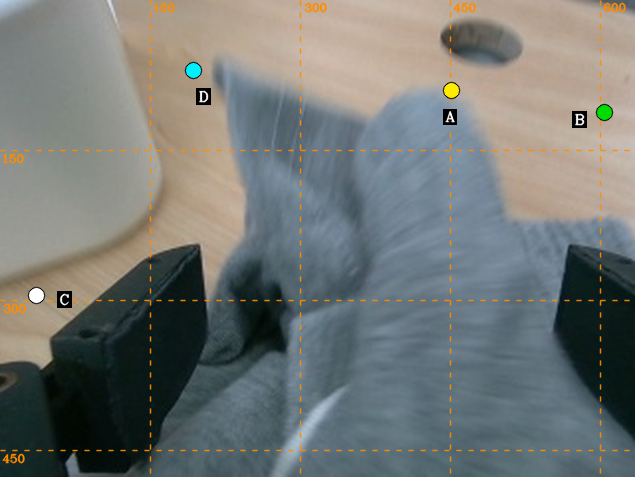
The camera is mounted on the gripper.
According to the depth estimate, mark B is 0.217 meters from the camera.
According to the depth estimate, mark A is 0.230 meters from the camera.
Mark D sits 0.245 meters from the camera.
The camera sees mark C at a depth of 0.167 meters.
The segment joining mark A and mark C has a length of 0.214 meters.
